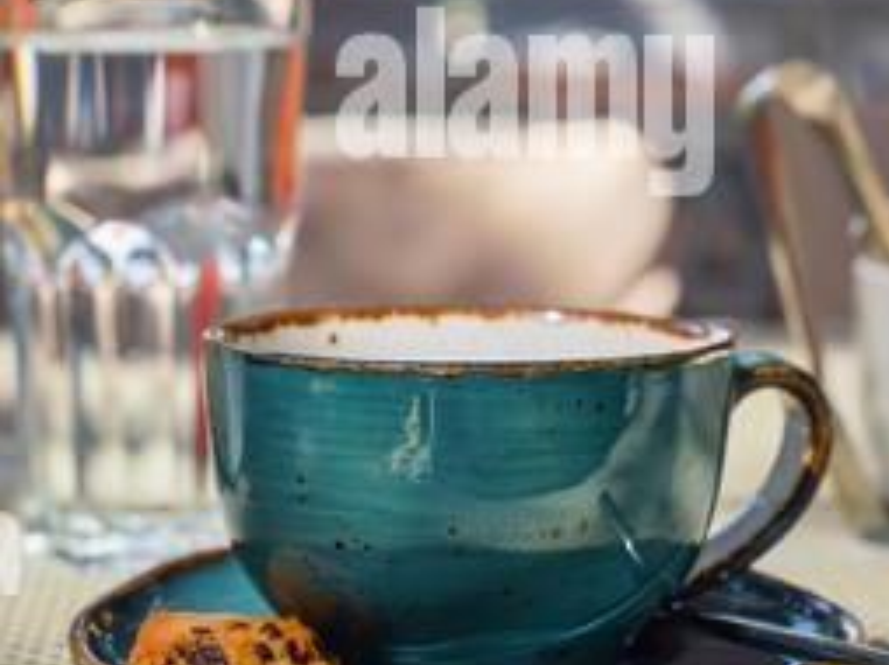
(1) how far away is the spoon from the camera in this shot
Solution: 0.75 meters
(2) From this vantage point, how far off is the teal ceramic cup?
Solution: 0.73 meters
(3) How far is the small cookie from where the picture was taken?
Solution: 0.73 meters
